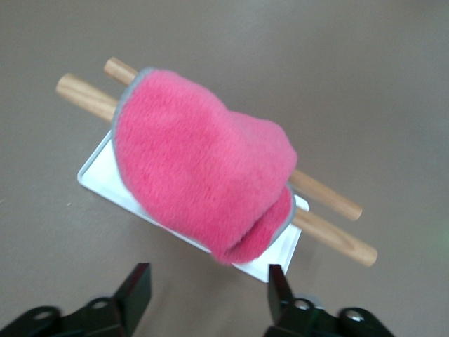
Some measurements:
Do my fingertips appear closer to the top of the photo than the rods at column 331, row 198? No.
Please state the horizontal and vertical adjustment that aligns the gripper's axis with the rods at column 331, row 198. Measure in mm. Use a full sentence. The in-plane displacement between the gripper axis and the rods at column 331, row 198 amounts to 97mm to the right and 35mm up.
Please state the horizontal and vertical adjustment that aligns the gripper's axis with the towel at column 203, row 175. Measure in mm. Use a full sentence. The in-plane displacement between the gripper axis and the towel at column 203, row 175 amounts to 0mm to the left and 64mm up.
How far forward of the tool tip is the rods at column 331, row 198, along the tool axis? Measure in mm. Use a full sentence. Measured along the approach axis, the fingertips are short of the rods at column 331, row 198 by 64mm.
